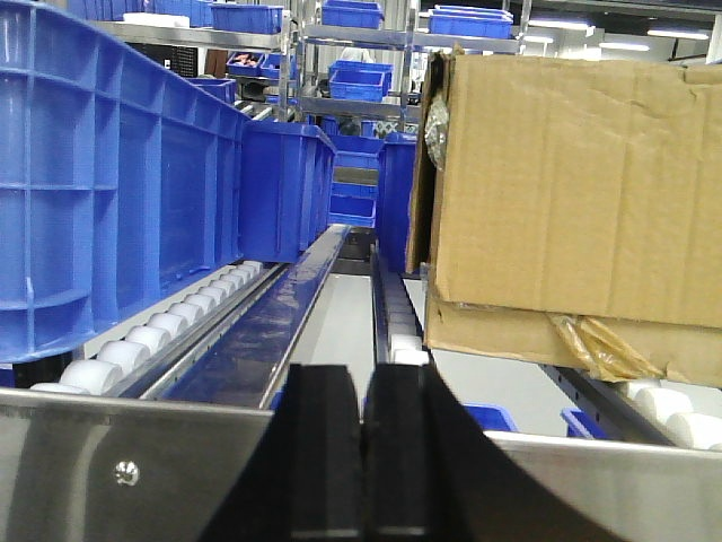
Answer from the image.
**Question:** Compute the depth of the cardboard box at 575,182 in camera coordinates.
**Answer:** 338mm

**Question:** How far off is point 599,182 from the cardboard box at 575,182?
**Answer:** 14mm

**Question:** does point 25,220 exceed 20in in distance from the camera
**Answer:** no

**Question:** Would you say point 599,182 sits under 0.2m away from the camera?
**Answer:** no

